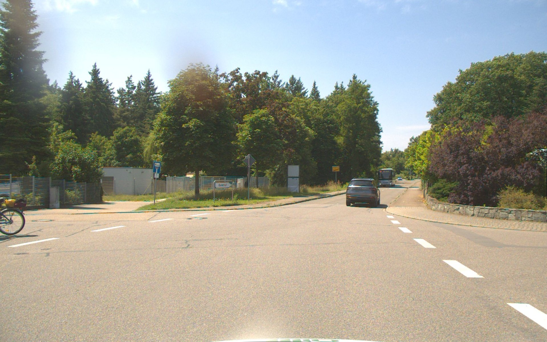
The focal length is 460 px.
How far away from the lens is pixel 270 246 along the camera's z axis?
988 centimetres

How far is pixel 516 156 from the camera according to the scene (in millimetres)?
20384

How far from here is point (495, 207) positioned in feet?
59.8

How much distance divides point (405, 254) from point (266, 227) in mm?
5298

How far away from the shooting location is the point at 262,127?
3810cm

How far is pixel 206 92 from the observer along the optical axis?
110 ft

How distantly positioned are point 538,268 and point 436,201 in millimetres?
14728

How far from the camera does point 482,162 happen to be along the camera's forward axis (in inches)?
887

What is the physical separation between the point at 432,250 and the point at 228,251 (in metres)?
4.24

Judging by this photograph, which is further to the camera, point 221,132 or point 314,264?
point 221,132

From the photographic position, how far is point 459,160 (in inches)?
862

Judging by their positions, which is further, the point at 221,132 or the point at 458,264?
the point at 221,132

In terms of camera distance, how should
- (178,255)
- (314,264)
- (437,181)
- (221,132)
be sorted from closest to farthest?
(314,264)
(178,255)
(437,181)
(221,132)

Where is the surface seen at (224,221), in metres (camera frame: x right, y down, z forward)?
(-1.86, 1.75, 16.02)

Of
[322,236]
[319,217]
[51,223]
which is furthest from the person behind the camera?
[319,217]

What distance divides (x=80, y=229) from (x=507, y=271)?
37.6 feet

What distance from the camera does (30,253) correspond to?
931 centimetres

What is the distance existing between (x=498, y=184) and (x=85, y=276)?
18.8 metres

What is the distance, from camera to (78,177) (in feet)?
110

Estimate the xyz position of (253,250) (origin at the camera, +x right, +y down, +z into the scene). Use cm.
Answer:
(-50, 159, 939)

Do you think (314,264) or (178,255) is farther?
(178,255)

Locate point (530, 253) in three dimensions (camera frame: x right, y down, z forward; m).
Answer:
(5.07, 1.63, 9.22)

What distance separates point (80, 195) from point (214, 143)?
32.4 ft
